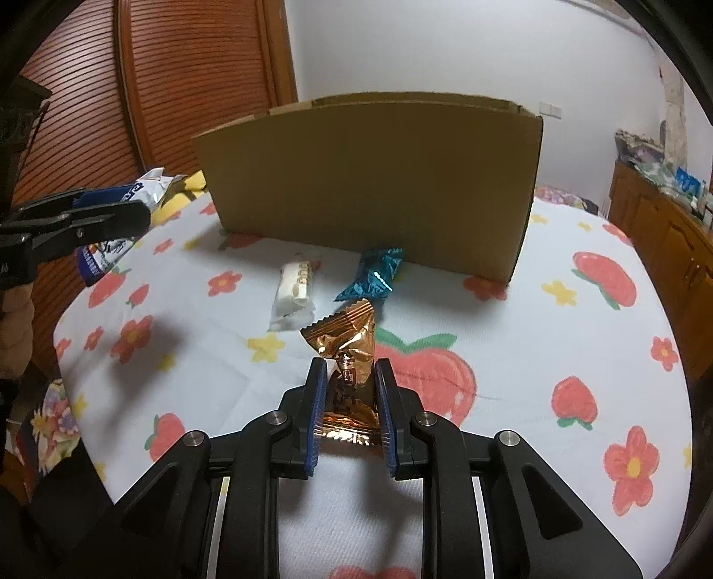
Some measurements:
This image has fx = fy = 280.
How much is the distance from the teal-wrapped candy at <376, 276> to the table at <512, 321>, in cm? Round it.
about 10 centimetres

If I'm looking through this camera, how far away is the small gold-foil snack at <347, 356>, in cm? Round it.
about 12 centimetres

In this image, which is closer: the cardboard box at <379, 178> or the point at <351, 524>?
the point at <351, 524>

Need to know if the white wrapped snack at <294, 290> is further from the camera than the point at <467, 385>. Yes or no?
yes

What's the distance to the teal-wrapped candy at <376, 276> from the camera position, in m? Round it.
about 0.17 metres

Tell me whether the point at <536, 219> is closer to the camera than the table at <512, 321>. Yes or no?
no

